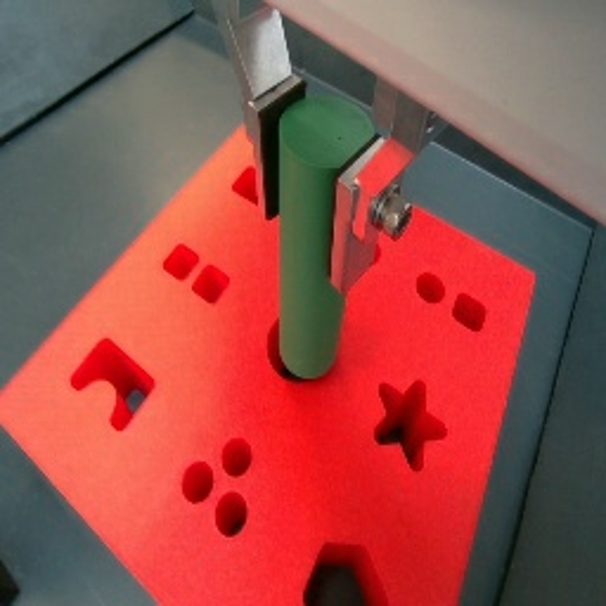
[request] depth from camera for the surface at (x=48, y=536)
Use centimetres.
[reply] Depth: 20.9 cm.
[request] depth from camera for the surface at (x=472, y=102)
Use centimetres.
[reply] Depth: 6.1 cm.
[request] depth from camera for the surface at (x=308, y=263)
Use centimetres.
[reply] Depth: 14.1 cm.
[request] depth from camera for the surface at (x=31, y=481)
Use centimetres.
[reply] Depth: 22.3 cm.
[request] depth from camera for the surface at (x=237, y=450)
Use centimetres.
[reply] Depth: 19.1 cm.
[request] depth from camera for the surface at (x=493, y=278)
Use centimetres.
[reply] Depth: 23.3 cm.
